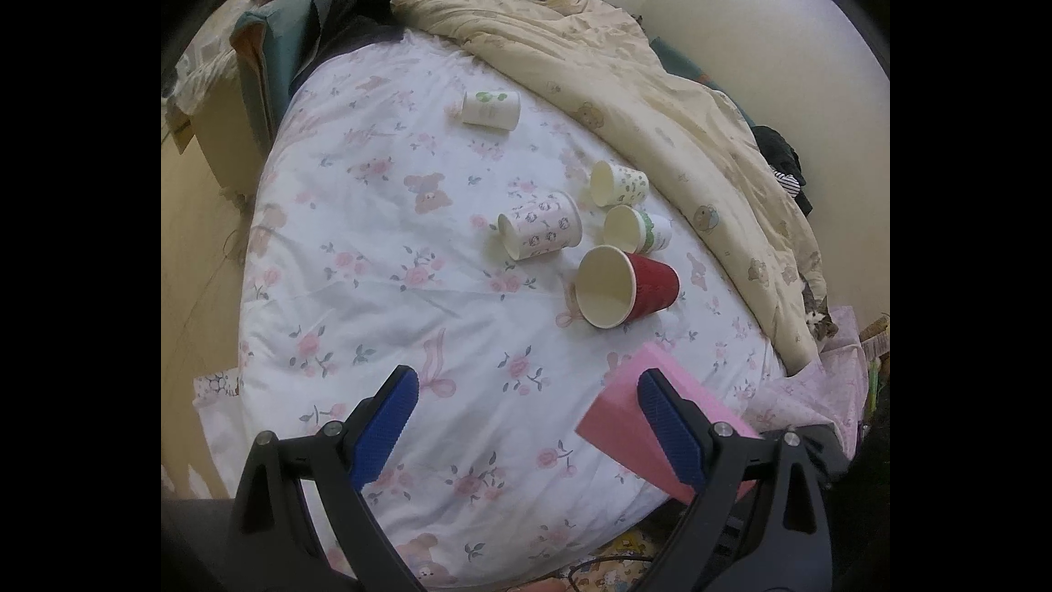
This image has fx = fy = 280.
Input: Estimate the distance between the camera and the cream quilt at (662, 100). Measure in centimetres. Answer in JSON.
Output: {"answer_cm": 56.0}
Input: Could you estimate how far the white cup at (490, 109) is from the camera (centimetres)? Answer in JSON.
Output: {"answer_cm": 34.4}
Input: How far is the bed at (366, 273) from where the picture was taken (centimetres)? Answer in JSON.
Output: {"answer_cm": 23.4}
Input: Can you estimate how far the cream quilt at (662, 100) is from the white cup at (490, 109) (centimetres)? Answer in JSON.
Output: {"answer_cm": 53.2}
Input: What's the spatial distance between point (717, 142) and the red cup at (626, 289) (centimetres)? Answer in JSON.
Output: {"answer_cm": 62.8}
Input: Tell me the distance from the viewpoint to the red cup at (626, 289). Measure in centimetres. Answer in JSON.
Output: {"answer_cm": 26.0}
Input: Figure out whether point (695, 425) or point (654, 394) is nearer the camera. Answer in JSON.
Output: {"answer": "point (695, 425)"}
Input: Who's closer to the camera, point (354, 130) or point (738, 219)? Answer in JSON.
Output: {"answer": "point (354, 130)"}
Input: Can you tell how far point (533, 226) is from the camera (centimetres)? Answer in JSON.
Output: {"answer_cm": 26.9}
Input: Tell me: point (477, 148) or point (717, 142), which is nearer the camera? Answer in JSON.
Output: {"answer": "point (477, 148)"}
